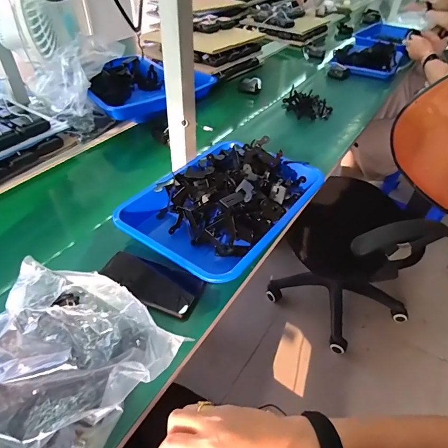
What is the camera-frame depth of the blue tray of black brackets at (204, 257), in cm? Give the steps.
Opposite edges: (305, 163), (199, 278)
Real span across the line of sight ≈ 29.8 cm
Span in pixels = √((305 - 199)² + (278 - 163)²) = 156 px
Focal length ≈ 330 px
Distance from the camera = focal length × real span / span in pixels = 330 × 29.8 / 156 = 63.0 cm
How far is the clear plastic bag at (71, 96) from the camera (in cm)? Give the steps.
Opposite edges: (117, 42), (81, 138)
Real span across the line of sight ≈ 26.5 cm
Span in pixels = √((117 - 81)² + (138 - 42)²) = 103 px
Distance from the camera = focal length × real span / span in pixels = 330 × 26.5 / 103 = 84.9 cm
